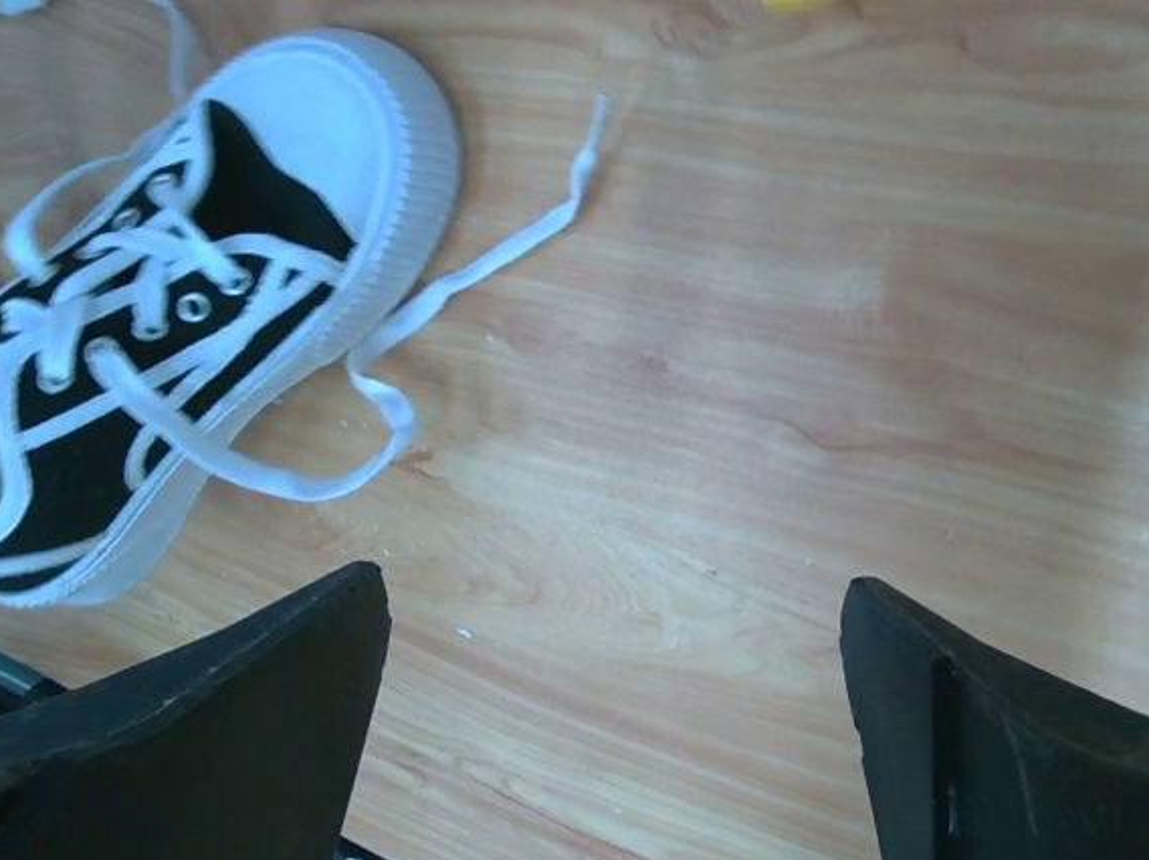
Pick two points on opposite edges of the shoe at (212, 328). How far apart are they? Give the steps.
Actual size ~ 23.3 cm
Edge pixels: (0, 603), (417, 63)
Apparent size = sqrt((417 - 0)**2 + (603 - 63)**2) = 682 px
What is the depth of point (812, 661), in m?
0.282
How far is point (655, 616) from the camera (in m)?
0.304
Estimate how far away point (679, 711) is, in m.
0.311
